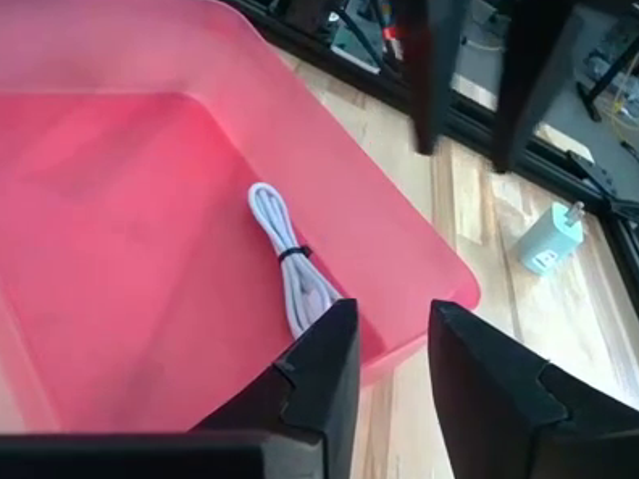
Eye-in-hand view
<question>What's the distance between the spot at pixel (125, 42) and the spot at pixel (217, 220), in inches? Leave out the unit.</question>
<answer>4.9</answer>
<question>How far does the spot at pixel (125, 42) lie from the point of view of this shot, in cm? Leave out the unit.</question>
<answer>32.1</answer>
